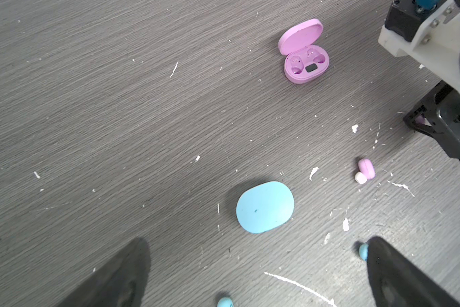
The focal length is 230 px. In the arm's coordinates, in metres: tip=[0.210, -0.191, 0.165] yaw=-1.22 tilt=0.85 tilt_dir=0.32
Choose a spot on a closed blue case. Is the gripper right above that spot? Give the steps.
Closed blue case: at (264, 206)
Going straight down, the gripper lands at: (249, 233)
Offset right in the picture: about 0.015 m
Offset up in the picture: about 0.023 m
Picture right, in the arm's axes = (cos(yaw), sin(yaw)) = (cos(-1.22), sin(-1.22)) = (0.344, -0.939)
Picture up, in the arm's axes = (-sin(yaw), cos(yaw)) = (0.939, 0.344)
Move = offset right * picture right + offset up * picture up = 0.015 * (0.344, -0.939) + 0.023 * (0.939, 0.344) = (0.027, -0.006) m
New position = tip + move = (0.210, -0.191) + (0.027, -0.006) = (0.237, -0.197) m
Distance to move = sqrt(0.027^2 + (-0.006)^2) = 0.028 m
Lined up (within 0.02 m)? 0.028 >= 0.02, so no
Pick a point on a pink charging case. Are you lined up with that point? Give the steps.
Pink charging case: at (305, 63)
Going straight down, the gripper lands at: (249, 233)
Offset right in the picture: about 0.069 m
Offset up in the picture: about 0.181 m
Picture right, in the arm's axes = (cos(yaw), sin(yaw)) = (cos(-1.22), sin(-1.22)) = (0.344, -0.939)
Picture up, in the arm's axes = (-sin(yaw), cos(yaw)) = (0.939, 0.344)
Move = offset right * picture right + offset up * picture up = 0.069 * (0.344, -0.939) + 0.181 * (0.939, 0.344) = (0.194, -0.003) m
New position = tip + move = (0.210, -0.191) + (0.194, -0.003) = (0.404, -0.194) m
Distance to move = sqrt(0.194^2 + (-0.003)^2) = 0.194 m
Lined up (within 0.02 m)? 0.194 >= 0.02, so no
